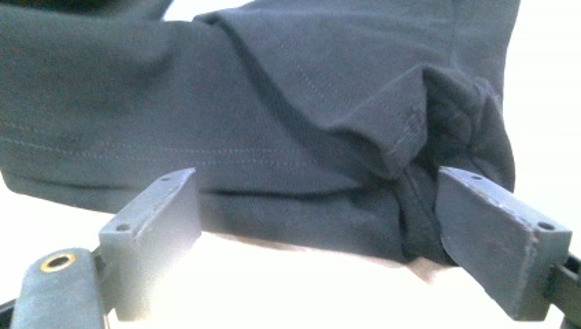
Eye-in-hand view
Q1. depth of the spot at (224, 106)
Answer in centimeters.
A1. 13.3 centimeters

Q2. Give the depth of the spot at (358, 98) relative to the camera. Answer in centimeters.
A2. 12.2 centimeters

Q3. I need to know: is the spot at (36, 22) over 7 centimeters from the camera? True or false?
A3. True

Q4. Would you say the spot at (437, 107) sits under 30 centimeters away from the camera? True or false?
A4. True

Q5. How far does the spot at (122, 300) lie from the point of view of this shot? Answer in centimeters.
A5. 6.6 centimeters

